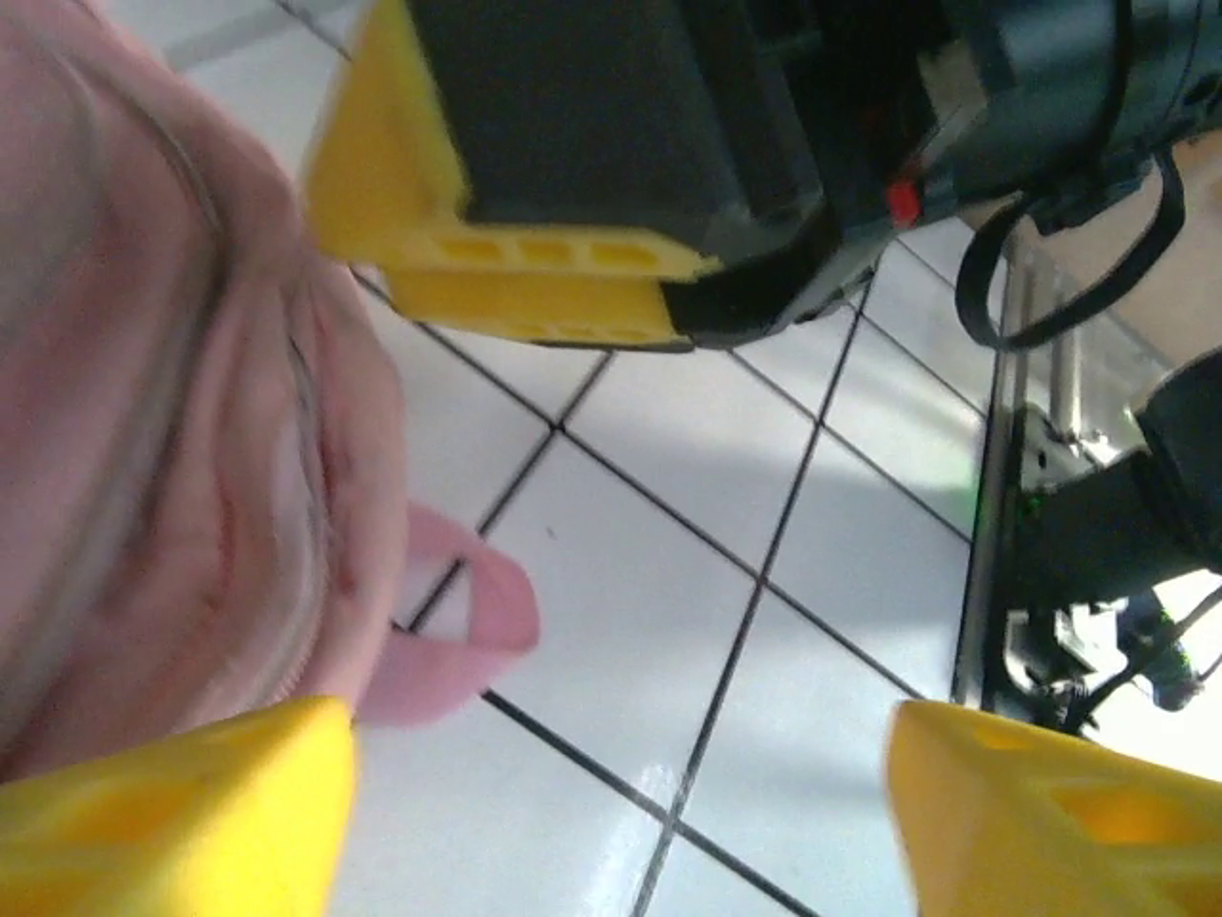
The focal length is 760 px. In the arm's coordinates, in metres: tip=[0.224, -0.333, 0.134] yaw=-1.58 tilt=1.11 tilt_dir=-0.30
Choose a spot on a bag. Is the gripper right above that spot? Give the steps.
Bag: pixel (163, 316)
Going straight down, the gripper lands at: (354, 841)
Offset right in the picture ≈ -0.079 m
Offset up in the picture ≈ 0.115 m
Picture right, in the arm's axes = (cos(yaw), sin(yaw)) = (cos(-1.58), sin(-1.58)) = (-0.009, -1.000)
Picture up, in the arm's axes = (-sin(yaw), cos(yaw)) = (1.000, -0.009)
Move = offset right × picture right + offset up × picture up = -0.079 × (-0.009, -1.000) + 0.115 × (1.000, -0.009) = (0.116, 0.078) m
New position = tip + move = (0.224, -0.333) + (0.116, 0.078) = (0.340, -0.255) m
Distance to move = √(0.116² + 0.078²) = 0.140 m
Lined up (within 0.02 m)? 0.140 ≥ 0.02, so no
